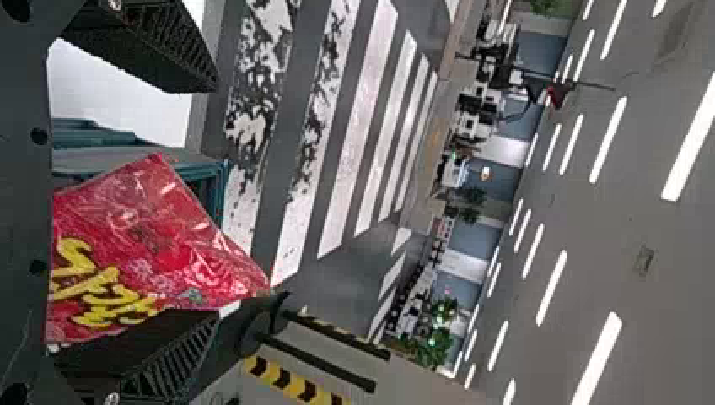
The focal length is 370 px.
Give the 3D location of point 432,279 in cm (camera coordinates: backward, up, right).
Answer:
(-1250.5, -268.4, 255.7)

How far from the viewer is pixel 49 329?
0.245 meters

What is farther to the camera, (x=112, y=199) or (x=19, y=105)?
(x=112, y=199)

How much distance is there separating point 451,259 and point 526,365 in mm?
9020

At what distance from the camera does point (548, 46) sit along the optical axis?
12095 millimetres

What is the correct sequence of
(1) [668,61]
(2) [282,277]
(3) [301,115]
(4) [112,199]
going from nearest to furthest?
(4) [112,199] < (3) [301,115] < (2) [282,277] < (1) [668,61]

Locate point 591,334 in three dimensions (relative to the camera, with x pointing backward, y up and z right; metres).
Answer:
(-3.871, -1.435, 2.492)

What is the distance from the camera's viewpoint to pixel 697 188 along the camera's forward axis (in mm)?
2870

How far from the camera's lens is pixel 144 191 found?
19.0 centimetres

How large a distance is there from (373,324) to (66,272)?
7684 millimetres

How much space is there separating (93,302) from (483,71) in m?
8.935

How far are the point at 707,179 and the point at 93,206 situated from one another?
3.831 m

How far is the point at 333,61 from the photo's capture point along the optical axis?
2380 mm

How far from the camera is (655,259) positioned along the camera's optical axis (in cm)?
312.0

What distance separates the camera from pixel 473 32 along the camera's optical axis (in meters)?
6.414

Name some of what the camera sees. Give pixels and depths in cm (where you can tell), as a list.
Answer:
- striped floor [290, 257]: 270.0 cm
- crate [211, 172]
- red bag [149, 242]: 21.1 cm

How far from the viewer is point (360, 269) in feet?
15.896

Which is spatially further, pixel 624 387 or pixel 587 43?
pixel 587 43
